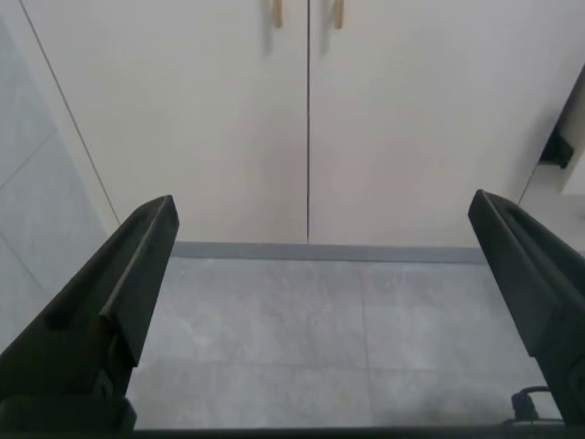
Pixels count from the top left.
For this image, is the camera closer to the surface at [293, 407] or not, when compared with the surface at [290, 21]?
No

How far is the surface at [12, 96] from where the picture was taken (inches)? No need to be exact. Tell me briefly.
Maybe 24 inches.

Under 90 inches from the camera, the surface at [212, 240]?
Yes

Between the surface at [219, 183] and the surface at [293, 407], what's the distance (inches)? No need to be exact. Tell me briefly.
It's about 18 inches.

The surface at [219, 183] closer than 20 inches to the lens?
No

Under 20 inches from the camera, the surface at [210, 144]?
No

Roughly how far is the surface at [212, 240] from the surface at [12, 96] in the actual scene (inches)? No need to be exact. Tell me briefly.
It comes to 18 inches.

